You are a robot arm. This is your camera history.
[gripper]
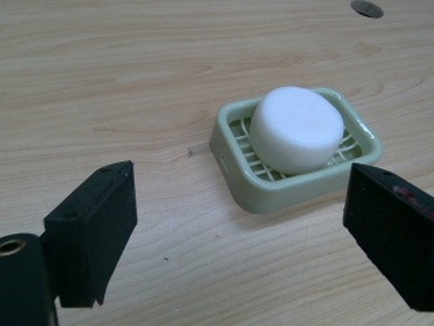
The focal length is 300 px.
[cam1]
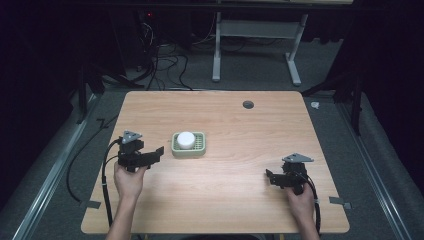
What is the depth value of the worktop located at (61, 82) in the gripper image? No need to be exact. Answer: approximately 26 cm
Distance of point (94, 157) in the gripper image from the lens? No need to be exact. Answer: approximately 23 cm
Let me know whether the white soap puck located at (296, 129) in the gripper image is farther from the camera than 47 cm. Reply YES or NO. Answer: NO
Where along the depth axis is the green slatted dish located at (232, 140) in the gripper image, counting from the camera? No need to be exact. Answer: approximately 21 cm
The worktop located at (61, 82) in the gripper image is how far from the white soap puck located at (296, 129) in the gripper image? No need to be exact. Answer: approximately 21 cm
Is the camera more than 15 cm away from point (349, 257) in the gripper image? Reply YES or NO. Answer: YES
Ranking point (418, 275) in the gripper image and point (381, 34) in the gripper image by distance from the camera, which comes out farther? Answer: point (381, 34) in the gripper image
